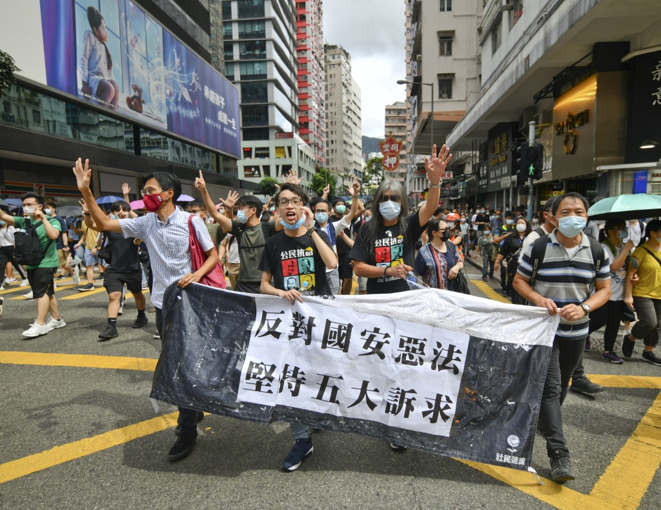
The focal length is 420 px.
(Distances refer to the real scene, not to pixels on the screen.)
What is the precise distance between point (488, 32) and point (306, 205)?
1049 inches

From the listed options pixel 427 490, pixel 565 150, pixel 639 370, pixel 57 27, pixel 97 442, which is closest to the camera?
pixel 427 490

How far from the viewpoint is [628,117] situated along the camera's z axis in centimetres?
1117

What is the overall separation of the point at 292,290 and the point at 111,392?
98.0 inches

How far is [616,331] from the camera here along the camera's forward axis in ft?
16.2

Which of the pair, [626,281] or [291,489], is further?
[626,281]

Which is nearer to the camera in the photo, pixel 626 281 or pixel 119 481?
pixel 119 481

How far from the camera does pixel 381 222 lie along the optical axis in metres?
3.46

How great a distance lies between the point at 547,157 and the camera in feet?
51.9

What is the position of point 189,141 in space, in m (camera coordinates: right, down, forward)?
(-10.84, -8.75, 32.44)

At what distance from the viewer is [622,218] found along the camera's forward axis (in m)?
4.81

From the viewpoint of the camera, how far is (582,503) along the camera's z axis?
8.03 feet

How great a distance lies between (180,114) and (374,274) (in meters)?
30.6

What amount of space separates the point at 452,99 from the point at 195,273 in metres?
37.8

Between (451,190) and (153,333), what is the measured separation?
35512 mm

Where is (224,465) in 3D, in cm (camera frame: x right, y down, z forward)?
(-71, 141, 283)

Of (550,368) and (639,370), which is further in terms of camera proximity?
(639,370)

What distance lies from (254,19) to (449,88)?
41.5m

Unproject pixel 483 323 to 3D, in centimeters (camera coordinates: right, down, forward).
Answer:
(101, 45, 278)

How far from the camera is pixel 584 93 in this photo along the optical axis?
12211mm

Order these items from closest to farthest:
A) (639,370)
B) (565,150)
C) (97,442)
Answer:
(97,442) < (639,370) < (565,150)

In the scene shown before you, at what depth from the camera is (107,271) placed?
6.14 meters

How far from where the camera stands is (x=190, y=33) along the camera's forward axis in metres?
34.0
